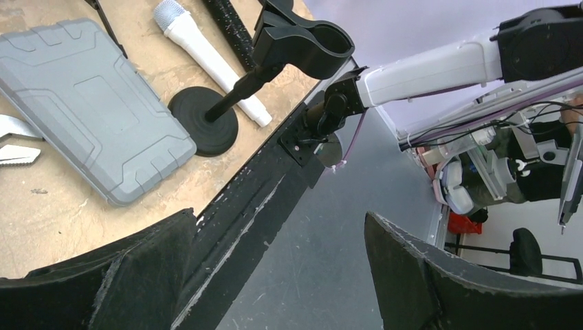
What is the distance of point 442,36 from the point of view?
0.670m

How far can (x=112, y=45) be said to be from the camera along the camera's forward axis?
339 millimetres

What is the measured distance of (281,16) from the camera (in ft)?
0.901

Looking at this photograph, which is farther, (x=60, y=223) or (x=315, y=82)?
(x=315, y=82)

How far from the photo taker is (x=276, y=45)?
0.874 feet

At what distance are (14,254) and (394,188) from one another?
70.6cm

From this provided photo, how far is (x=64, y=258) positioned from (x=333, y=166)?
45.5cm

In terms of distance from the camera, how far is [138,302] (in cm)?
9.1

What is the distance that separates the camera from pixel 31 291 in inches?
2.14

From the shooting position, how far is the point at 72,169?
0.323 metres

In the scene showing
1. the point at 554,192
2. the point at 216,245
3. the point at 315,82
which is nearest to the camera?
the point at 216,245

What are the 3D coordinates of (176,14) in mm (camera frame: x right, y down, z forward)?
(-168, -214, 410)

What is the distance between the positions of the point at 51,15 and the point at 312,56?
1.054 ft

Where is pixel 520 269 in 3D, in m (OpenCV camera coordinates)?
(1.472, 0.670, 1.911)

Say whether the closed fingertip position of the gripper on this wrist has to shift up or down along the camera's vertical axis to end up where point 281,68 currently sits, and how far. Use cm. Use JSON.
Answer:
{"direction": "up", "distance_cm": 13.1}

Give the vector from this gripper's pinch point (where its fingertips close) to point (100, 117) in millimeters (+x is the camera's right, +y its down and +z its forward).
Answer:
(-200, -77, 162)

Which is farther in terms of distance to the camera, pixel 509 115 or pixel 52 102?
pixel 509 115

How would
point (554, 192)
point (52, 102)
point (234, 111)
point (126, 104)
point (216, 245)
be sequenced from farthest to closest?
point (554, 192), point (234, 111), point (216, 245), point (126, 104), point (52, 102)

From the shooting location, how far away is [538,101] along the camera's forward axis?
2.047ft

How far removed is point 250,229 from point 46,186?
0.818 feet

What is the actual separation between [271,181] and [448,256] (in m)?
0.417

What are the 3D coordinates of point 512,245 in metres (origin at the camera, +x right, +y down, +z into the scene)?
(1.464, 0.524, 1.974)

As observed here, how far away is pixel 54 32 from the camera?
11.96 inches

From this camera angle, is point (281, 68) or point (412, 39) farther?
point (412, 39)

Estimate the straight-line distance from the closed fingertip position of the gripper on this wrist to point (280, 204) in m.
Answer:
0.350

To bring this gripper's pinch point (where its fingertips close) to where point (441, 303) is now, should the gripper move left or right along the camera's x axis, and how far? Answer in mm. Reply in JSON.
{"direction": "right", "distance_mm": 44}

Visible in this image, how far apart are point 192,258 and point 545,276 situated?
2.480m
